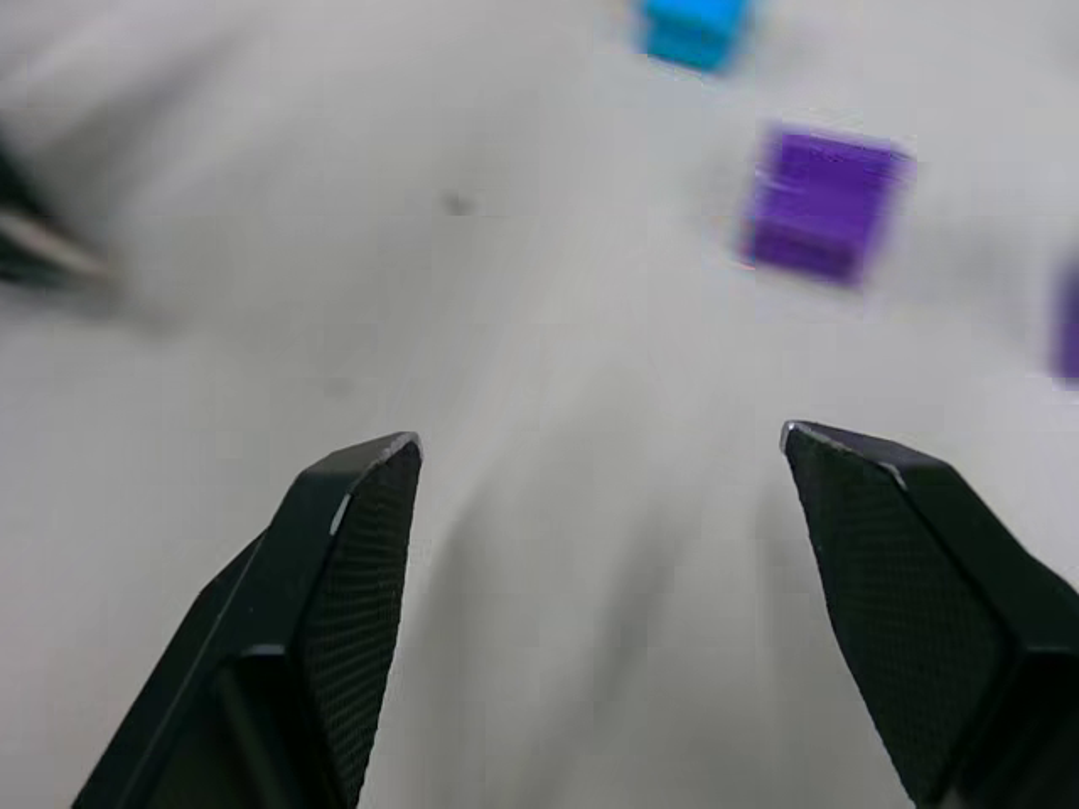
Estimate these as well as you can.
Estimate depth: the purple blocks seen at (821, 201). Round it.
16 cm.

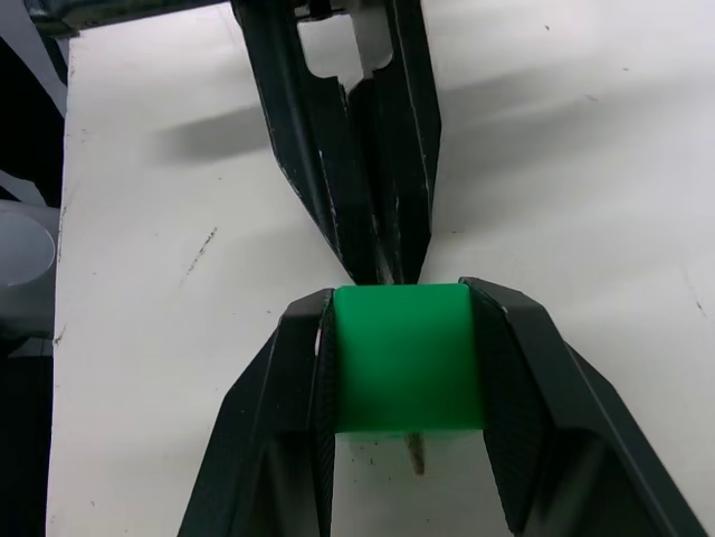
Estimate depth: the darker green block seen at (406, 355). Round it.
8 cm.

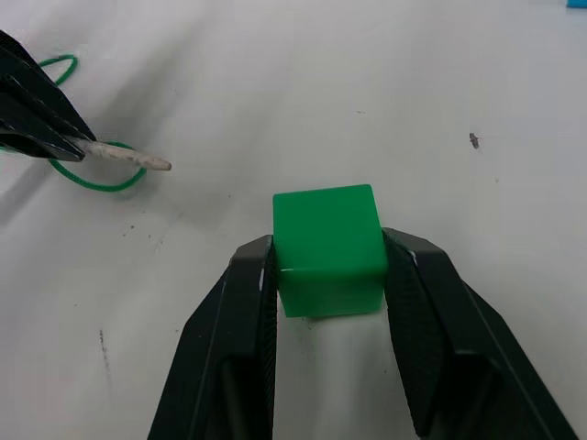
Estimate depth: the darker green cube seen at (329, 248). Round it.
9 cm.

